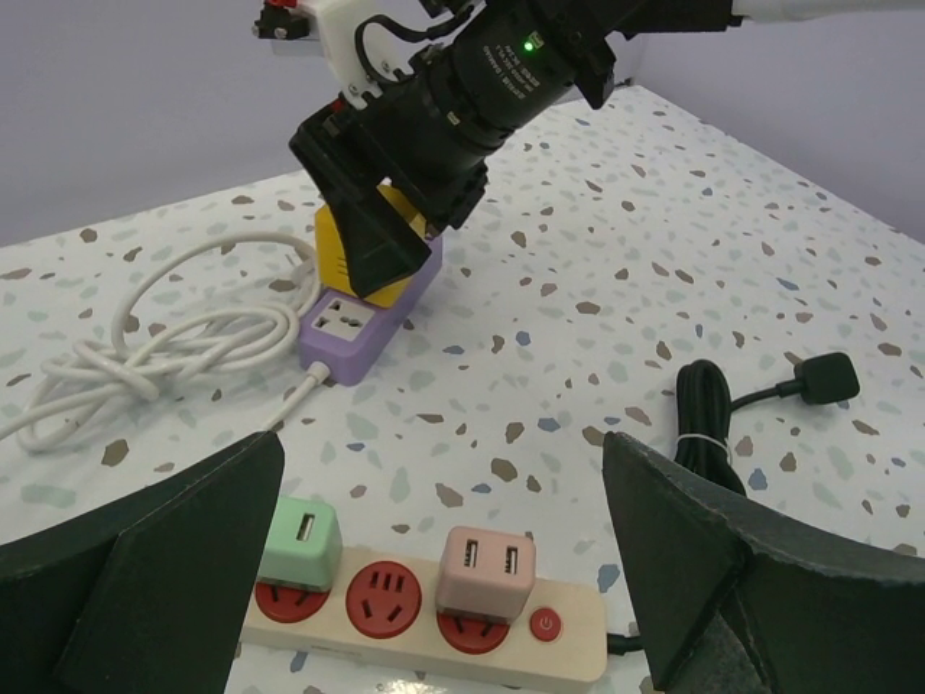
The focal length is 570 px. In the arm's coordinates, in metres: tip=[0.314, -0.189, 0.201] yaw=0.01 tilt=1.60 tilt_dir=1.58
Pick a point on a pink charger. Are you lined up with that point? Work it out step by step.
Pink charger: pixel (486, 579)
Spot straight below the gripper: (423, 637)
Gap right in the picture ≈ 0.025 m
Gap up in the picture ≈ 0.010 m
Picture right, in the arm's axes = (cos(yaw), sin(yaw)) = (cos(0.01), sin(0.01)) = (1.000, 0.010)
Picture up, in the arm's axes = (-sin(yaw), cos(yaw)) = (-0.010, 1.000)
Move = gap right * picture right + gap up * picture up = 0.025 * (1.000, 0.010) + 0.010 * (-0.010, 1.000) = (0.025, 0.010) m
Goal = tip + move = (0.314, -0.189) + (0.025, 0.010) = (0.339, -0.179) m
Distance to move = sqrt(0.025^2 + 0.010^2) = 0.027 m
Lined up (within 0.02 m)? 0.027 >= 0.02, so no
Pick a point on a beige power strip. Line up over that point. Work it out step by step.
Beige power strip: pixel (564, 665)
Spot straight below the gripper: (423, 637)
Gap right in the picture ≈ 0.067 m
Gap up in the picture ≈ -0.011 m
Picture right, in the arm's axes = (cos(yaw), sin(yaw)) = (cos(0.01), sin(0.01)) = (1.000, 0.010)
Picture up, in the arm's axes = (-sin(yaw), cos(yaw)) = (-0.010, 1.000)
Move = gap right * picture right + gap up * picture up = 0.067 * (1.000, 0.010) + (-0.011) * (-0.010, 1.000) = (0.067, -0.010) m
Goal = tip + move = (0.314, -0.189) + (0.067, -0.010) = (0.381, -0.199) m
Distance to move = sqrt(0.067^2 + (-0.010)^2) = 0.068 m
Lined up to begin with (within 0.02 m)? 0.068 >= 0.02, so no
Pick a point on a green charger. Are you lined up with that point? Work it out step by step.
Green charger: pixel (304, 548)
Spot straight below the gripper: (423, 637)
Gap right in the picture ≈ -0.053 m
Gap up in the picture ≈ 0.019 m
Picture right, in the arm's axes = (cos(yaw), sin(yaw)) = (cos(0.01), sin(0.01)) = (1.000, 0.010)
Picture up, in the arm's axes = (-sin(yaw), cos(yaw)) = (-0.010, 1.000)
Move = gap right * picture right + gap up * picture up = -0.053 * (1.000, 0.010) + 0.019 * (-0.010, 1.000) = (-0.053, 0.018) m
Goal = tip + move = (0.314, -0.189) + (-0.053, 0.018) = (0.261, -0.171) m
Distance to move = sqrt((-0.053)^2 + 0.018^2) = 0.056 m
Lined up (within 0.02 m)? 0.056 >= 0.02, so no
